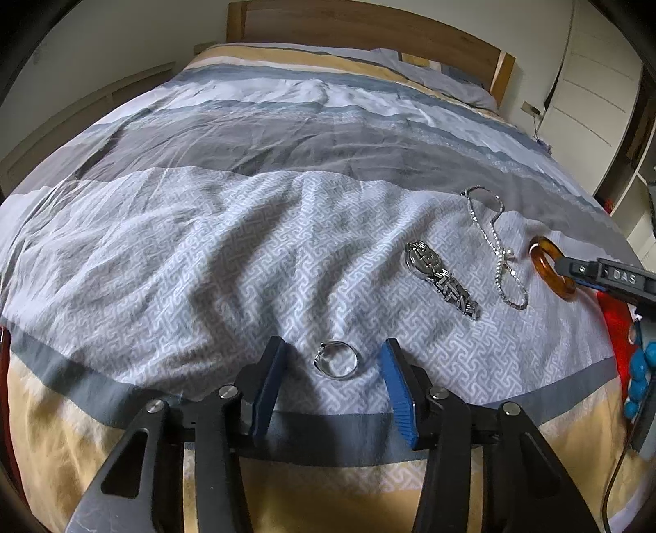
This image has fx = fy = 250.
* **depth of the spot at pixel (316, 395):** 3.9 inches
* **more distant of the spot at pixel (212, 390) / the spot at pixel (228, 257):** the spot at pixel (228, 257)
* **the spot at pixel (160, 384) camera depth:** 3.2 inches
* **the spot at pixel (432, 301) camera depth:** 5.3 inches
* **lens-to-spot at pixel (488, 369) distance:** 4.5 inches
